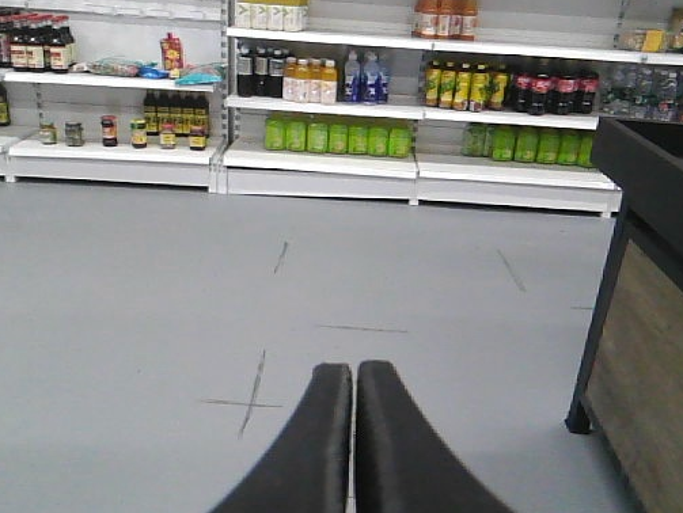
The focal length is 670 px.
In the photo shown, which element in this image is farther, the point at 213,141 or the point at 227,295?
the point at 213,141

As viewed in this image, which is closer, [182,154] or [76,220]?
[76,220]

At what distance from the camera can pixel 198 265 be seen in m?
2.387

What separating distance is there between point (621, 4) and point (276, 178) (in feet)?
5.877

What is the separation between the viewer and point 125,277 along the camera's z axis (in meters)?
2.265

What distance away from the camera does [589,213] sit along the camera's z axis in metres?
3.133

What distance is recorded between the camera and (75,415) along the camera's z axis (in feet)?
5.210

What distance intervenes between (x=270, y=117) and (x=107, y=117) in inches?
29.00

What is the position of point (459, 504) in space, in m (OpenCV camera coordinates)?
(0.013, 0.027, 0.075)

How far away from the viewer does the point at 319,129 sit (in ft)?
10.370

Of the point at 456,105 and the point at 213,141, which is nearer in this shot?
the point at 456,105

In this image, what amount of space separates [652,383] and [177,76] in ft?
8.073

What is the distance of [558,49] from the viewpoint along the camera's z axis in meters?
2.958

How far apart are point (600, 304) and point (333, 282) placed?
1.006m

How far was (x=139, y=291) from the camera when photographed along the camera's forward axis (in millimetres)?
2180

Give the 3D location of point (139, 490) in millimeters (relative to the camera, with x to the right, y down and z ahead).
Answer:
(-409, 474, 1385)

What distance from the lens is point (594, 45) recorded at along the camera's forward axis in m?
3.192

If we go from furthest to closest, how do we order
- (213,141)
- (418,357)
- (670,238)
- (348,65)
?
(213,141) > (348,65) > (418,357) > (670,238)

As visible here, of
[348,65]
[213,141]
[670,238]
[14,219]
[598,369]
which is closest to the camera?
[670,238]

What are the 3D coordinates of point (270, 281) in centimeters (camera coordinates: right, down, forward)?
(-24.2, 8.6, 229.6)

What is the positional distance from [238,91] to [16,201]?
106.0cm

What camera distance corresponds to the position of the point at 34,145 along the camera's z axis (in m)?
3.113

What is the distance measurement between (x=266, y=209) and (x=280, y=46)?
80.4cm
